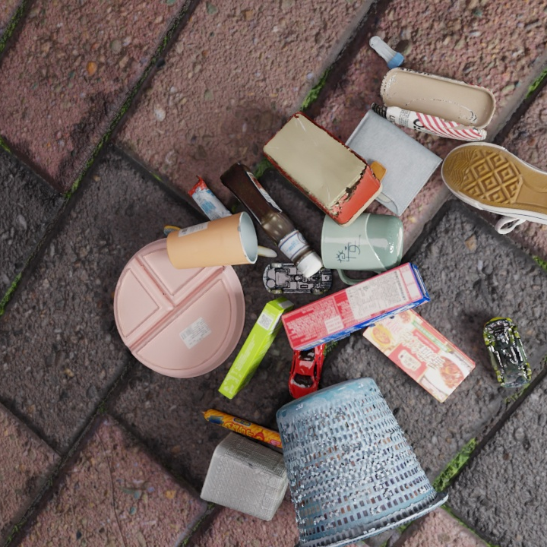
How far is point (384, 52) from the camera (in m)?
0.988
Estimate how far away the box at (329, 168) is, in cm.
97.2
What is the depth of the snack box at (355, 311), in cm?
99.8
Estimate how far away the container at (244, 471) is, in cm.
107.5
